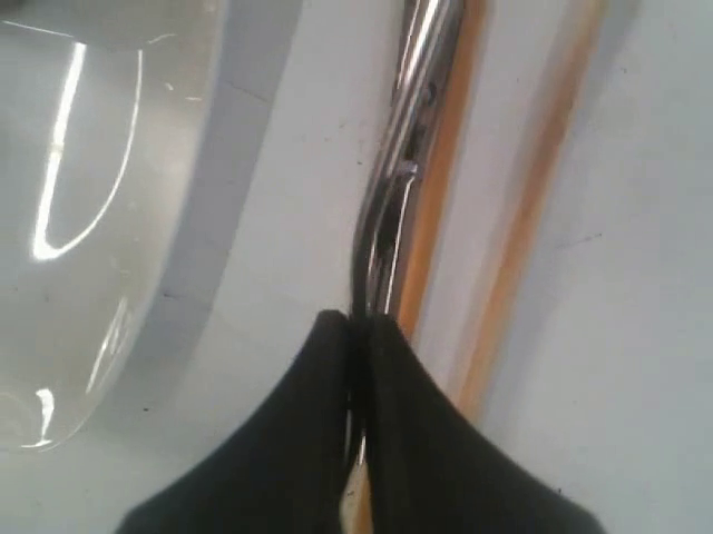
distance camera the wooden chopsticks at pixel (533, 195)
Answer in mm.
172 millimetres or so.
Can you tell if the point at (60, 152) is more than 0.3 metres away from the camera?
no
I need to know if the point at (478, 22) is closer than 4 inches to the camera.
no
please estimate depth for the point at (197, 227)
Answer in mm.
About 184 millimetres.
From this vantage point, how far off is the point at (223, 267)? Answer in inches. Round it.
7 inches or so.
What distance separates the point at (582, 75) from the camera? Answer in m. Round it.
About 0.16 metres from the camera.
